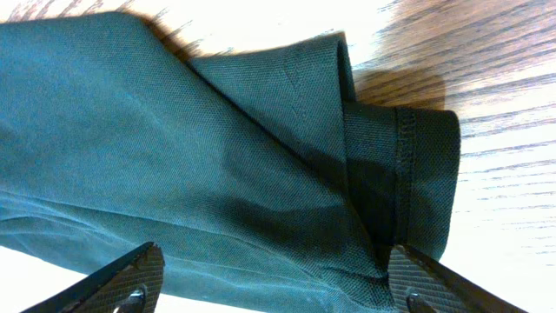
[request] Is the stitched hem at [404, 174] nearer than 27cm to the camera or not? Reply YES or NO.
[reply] YES
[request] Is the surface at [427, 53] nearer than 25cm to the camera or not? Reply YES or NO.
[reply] YES
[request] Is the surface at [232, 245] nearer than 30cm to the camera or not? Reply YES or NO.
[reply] YES
